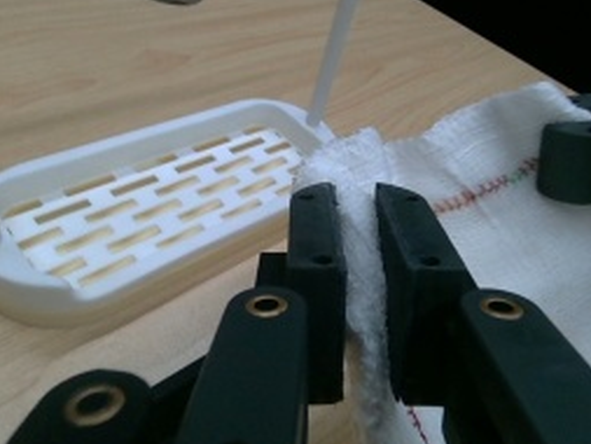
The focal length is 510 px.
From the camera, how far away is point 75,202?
20.8cm

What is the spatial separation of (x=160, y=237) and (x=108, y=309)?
34mm

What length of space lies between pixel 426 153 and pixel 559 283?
1.72 inches

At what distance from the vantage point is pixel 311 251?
0.080 metres

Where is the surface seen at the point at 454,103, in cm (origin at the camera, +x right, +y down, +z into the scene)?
(11.7, -8.7, 36.7)

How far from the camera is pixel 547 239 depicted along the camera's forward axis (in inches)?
4.87

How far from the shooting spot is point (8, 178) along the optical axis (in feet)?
0.630

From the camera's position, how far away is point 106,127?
10.39 inches

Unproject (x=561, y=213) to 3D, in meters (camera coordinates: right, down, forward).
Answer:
(0.069, -0.002, 0.129)

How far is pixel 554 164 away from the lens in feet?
0.389

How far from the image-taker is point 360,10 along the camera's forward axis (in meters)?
0.453

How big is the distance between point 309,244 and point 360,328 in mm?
18

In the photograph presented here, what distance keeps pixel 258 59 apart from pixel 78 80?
12.0 centimetres

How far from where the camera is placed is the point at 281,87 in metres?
0.330

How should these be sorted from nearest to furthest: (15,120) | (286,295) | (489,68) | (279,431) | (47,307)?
1. (279,431)
2. (286,295)
3. (47,307)
4. (15,120)
5. (489,68)

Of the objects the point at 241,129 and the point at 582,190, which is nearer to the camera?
the point at 582,190

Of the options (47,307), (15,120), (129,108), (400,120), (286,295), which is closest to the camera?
(286,295)

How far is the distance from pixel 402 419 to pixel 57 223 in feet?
0.532

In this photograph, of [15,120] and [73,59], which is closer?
[15,120]

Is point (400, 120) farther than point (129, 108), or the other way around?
point (400, 120)

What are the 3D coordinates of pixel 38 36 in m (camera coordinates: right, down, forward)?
(-0.157, -0.114, 0.307)

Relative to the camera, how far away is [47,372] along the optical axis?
0.172 metres
